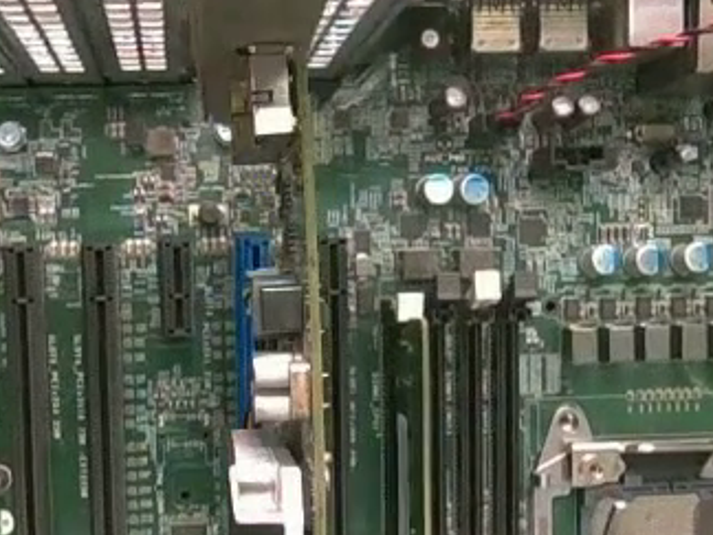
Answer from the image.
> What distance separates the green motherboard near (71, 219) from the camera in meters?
0.226 m
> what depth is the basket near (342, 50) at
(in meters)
I don't see the basket anywhere in the frame.
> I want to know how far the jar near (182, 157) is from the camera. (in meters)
I can't see the jar here.
